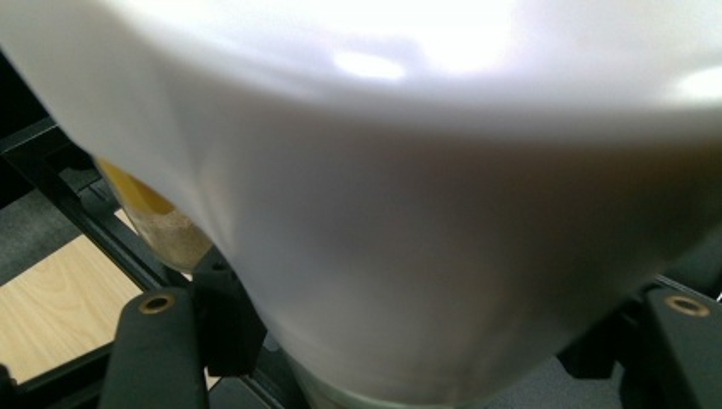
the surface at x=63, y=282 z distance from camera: 19 in
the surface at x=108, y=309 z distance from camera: 18 in
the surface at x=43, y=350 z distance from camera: 17 in
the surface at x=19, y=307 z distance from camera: 18 in
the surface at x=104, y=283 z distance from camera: 19 in
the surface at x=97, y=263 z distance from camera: 20 in
